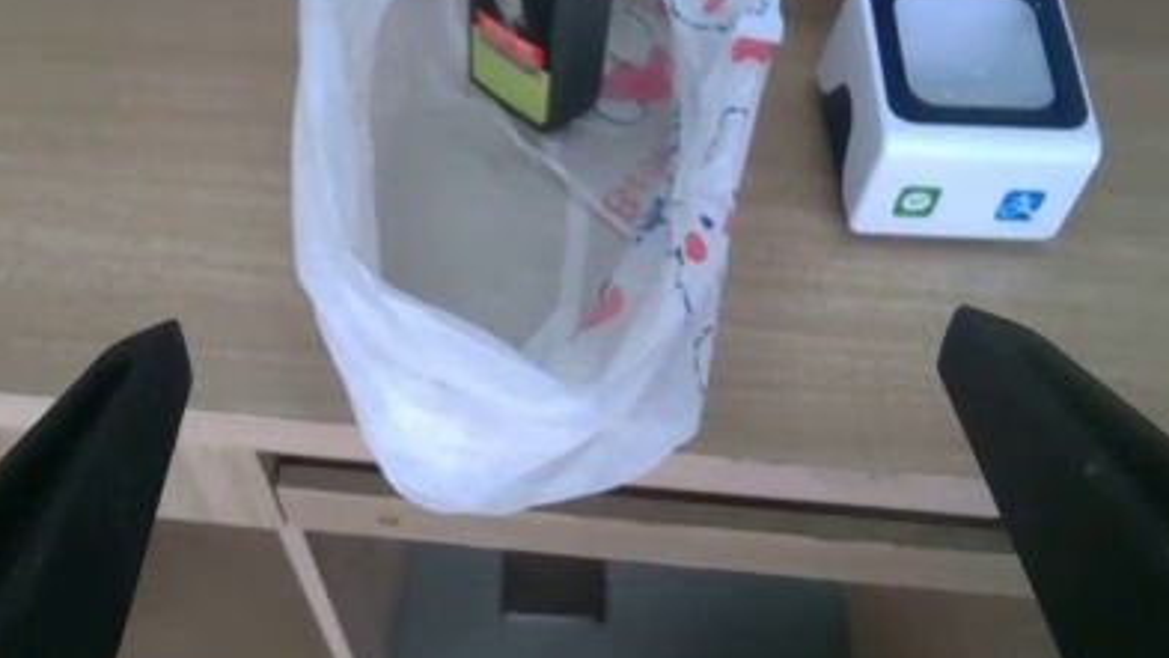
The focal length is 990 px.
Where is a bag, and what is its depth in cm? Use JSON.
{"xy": [513, 251], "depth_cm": 43.7}
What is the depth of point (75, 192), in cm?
46.0
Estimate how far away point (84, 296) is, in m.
0.427
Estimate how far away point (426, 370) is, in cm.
31.5
